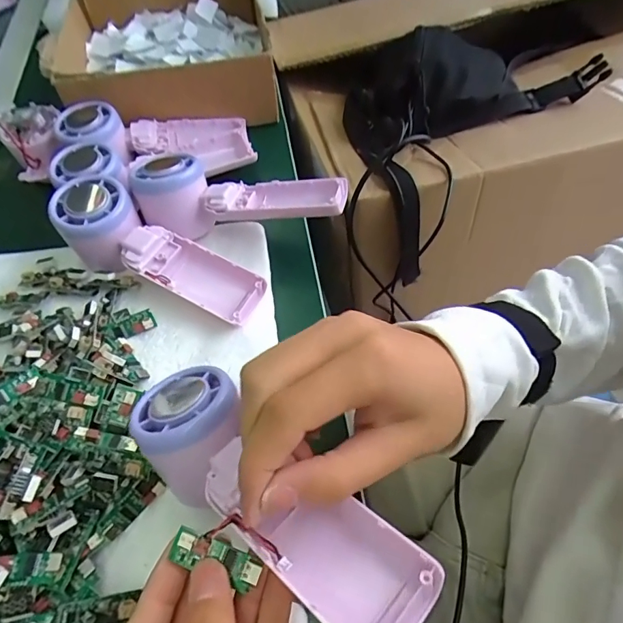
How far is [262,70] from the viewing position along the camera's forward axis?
409 millimetres

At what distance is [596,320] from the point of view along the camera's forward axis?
275 mm

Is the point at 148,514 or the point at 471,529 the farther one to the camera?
the point at 471,529

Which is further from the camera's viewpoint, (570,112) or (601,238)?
(601,238)

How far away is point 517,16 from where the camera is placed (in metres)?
0.52

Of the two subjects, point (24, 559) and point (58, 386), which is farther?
point (58, 386)

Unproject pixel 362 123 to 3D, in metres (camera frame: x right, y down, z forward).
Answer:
(0.050, -0.187, 0.455)

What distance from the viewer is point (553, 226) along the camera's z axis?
0.51 metres

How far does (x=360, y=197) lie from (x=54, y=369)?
0.28 meters

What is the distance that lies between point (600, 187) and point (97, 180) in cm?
47.9

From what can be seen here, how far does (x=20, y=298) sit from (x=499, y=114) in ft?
1.57

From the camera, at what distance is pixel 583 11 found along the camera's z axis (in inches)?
21.74

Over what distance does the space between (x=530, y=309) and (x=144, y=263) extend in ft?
0.85

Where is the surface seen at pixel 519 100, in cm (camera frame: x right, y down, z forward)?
(22.2, -22.5, 48.9)

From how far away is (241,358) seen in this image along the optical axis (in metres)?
0.32

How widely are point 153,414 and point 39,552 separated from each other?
9.0cm

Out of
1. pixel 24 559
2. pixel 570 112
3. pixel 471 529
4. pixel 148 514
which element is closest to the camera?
pixel 24 559

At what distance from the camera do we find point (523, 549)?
0.34 meters

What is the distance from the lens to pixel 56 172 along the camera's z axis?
364 millimetres

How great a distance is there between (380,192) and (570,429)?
25.6 cm

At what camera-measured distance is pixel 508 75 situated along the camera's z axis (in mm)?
519

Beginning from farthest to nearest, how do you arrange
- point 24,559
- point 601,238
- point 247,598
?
point 601,238, point 24,559, point 247,598

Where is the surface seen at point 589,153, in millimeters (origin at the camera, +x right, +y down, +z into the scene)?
(260, -148, 429)
